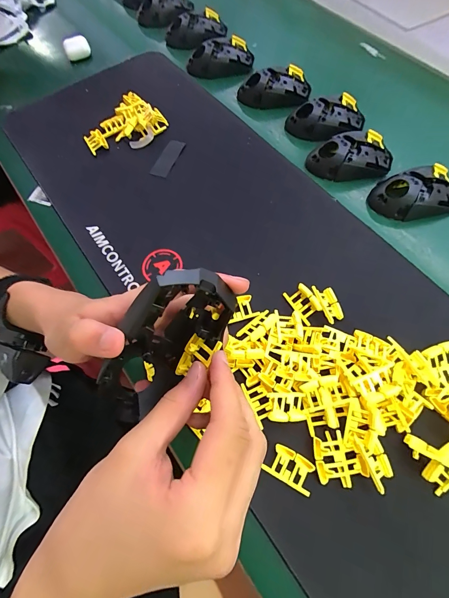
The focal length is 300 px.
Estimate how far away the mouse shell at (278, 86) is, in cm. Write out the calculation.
Opposite edges: (236, 97), (310, 85)
Real span: about 12.0 cm
Span in pixels = sqrt((310 - 236)^2 + (97 - 85)^2) = 75 px
Depth = focal length * real span / span in pixels = 300 * 12.0 / 75 = 48.0 cm
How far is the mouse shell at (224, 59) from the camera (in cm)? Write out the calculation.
Opposite edges: (186, 65), (254, 56)
Real span: about 11.7 cm
Span in pixels = sqrt((254 - 186)^2 + (65 - 56)^2) = 69 px
Depth = focal length * real span / span in pixels = 300 * 11.7 / 69 = 50.9 cm
